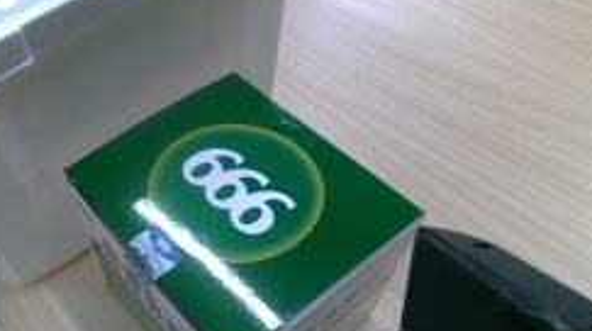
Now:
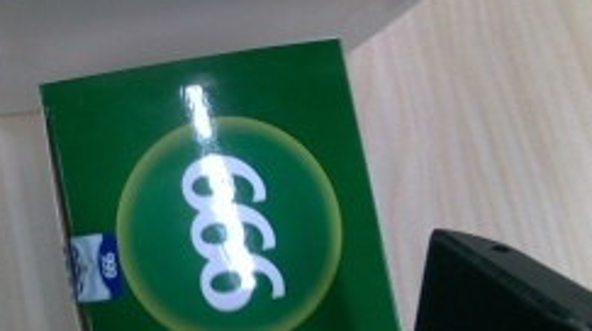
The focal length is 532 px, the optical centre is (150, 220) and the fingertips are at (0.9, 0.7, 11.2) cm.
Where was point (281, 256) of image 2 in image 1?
[278, 184]
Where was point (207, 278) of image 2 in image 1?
[236, 219]
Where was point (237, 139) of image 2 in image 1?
[209, 138]
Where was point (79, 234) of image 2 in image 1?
[132, 237]
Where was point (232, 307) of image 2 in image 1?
[265, 227]
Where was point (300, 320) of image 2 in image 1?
[316, 219]
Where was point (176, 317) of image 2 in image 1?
[227, 252]
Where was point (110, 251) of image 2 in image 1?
[159, 236]
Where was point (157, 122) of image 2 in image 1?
[151, 150]
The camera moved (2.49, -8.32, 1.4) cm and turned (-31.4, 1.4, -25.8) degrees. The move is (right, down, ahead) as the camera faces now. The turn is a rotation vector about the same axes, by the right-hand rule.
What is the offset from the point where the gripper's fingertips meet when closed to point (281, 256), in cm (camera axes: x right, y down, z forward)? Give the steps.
Same point in image 1: (278, 184)
Lens distortion: small
Without the rotation = (278, 184) rotated by (31.4, -1.4, 25.8) degrees = (362, -67)
Shift in y = -67 - 256 = -323 px
Pixels from centre = -67 - 220 = -287 px
Depth = (focal length × move down - pixels from centre × move ahead) / shift = (532 × (-8.32) - (-287) × 1.4) / (-323) = (-4426.24 - (-401.8)) / (-323) = -4024.44 / (-323) = 12.5 cm
Right of the camera = (x - centre x) × depth / focal length = (281 - 150) × 12.5 / 532 = 3.1 cm
Down from the camera = (y - centre y) × depth / focal length = (256 - 220) × 12.5 / 532 = 0.8 cm
From the fingertips = (right, down, depth) - fingertips = (3.1, 0.8, 12.5) - (0.9, 0.7, 11.2) = (2.2, 0.1, 1.3) cm
Would the fingertips close on that exact spot? maybe
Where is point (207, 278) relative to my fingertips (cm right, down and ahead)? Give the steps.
Same point in image 1: (236, 219)
Lens distortion: small
Without the rotation = (236, 219) rotated by (31.4, -1.4, 25.8) degrees = (297, -49)
Shift in y = -49 - 278 = -327 px
Pixels from centre = -49 - 220 = -269 px
Depth = (focal length × move down - pixels from centre × move ahead) / shift = (532 × (-8.32) - (-269) × 1.4) / (-327) = (-4426.24 - (-376.6)) / (-327) = -4049.64 / (-327) = 12.4 cm
Right of the camera = (x - centre x) × depth / focal length = (207 - 150) × 12.4 / 532 = 1.3 cm
Down from the camera = (y - centre y) × depth / focal length = (278 - 220) × 12.4 / 532 = 1.4 cm
From the fingertips = (right, down, depth) - fingertips = (1.3, 1.4, 12.4) - (0.9, 0.7, 11.2) = (0.4, 0.7, 1.2) cm
Would the fingertips close on that exact spot? maybe
